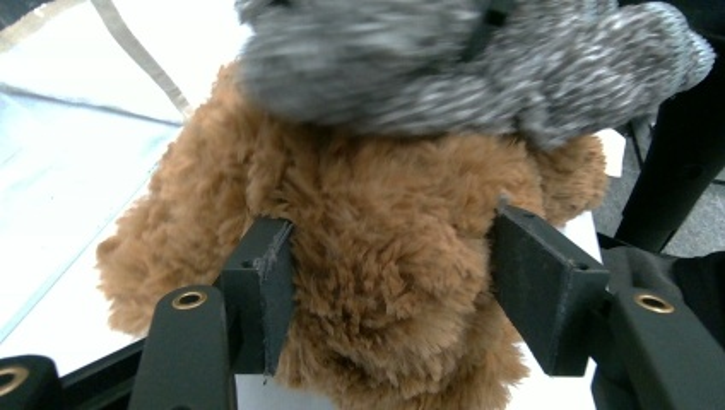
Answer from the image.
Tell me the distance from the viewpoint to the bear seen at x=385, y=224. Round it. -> Depth: 9 centimeters.
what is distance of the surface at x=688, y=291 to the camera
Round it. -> The camera is 28 centimeters from the surface at x=688, y=291.
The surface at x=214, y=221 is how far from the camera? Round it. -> The depth is 9 centimeters.
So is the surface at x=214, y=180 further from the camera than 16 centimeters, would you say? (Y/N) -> N
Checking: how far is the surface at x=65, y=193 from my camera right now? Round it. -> The camera is 23 centimeters from the surface at x=65, y=193.
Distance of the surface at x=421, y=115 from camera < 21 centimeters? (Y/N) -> Y
